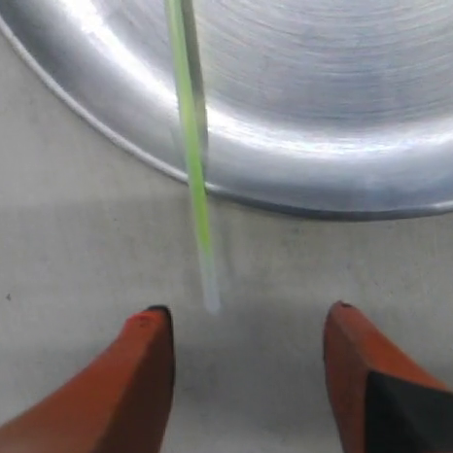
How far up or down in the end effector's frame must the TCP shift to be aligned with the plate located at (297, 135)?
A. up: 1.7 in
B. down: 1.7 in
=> A
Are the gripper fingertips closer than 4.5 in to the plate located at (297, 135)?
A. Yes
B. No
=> A
